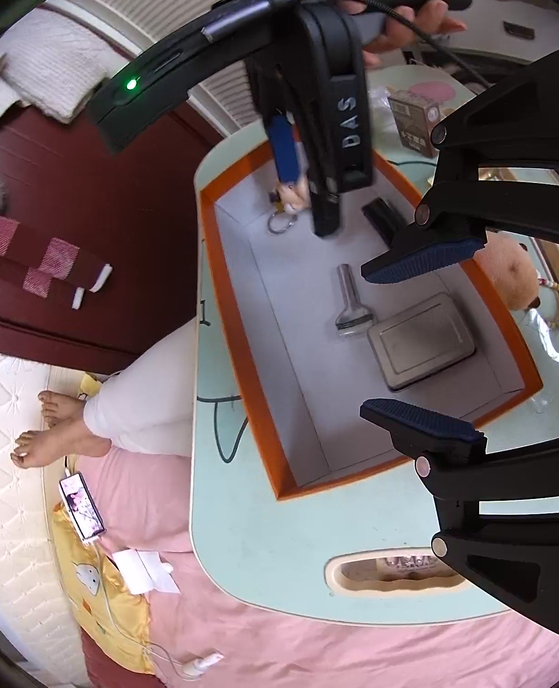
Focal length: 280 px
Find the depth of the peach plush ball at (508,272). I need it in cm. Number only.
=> 11.1
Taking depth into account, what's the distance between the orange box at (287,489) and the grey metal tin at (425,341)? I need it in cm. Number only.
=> 11.0
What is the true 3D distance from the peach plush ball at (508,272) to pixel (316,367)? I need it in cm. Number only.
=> 13.7
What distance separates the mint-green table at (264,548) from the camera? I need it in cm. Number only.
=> 18.1
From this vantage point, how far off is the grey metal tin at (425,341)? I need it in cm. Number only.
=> 14.4
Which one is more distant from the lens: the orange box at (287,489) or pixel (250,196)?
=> pixel (250,196)
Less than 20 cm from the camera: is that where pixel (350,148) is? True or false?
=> true
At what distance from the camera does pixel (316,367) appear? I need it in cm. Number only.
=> 19.2
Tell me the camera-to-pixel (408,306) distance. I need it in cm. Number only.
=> 16.9
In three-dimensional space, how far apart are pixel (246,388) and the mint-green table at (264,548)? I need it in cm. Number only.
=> 13.9
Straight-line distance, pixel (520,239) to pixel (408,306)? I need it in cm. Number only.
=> 10.0
